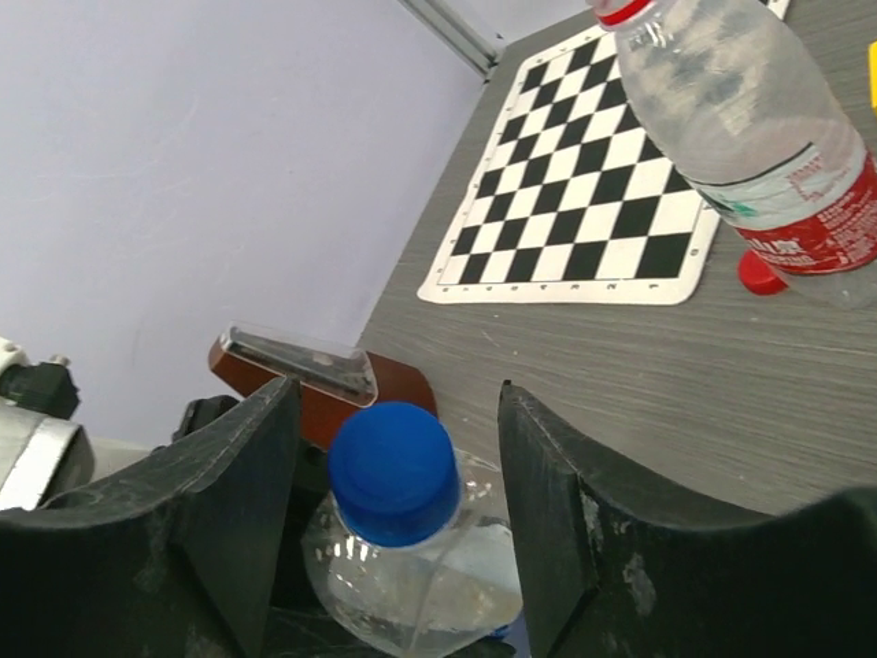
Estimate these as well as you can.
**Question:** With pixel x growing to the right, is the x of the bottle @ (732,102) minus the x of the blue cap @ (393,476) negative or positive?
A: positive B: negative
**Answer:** A

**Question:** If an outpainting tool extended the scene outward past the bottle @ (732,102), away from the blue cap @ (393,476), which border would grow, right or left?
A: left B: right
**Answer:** B

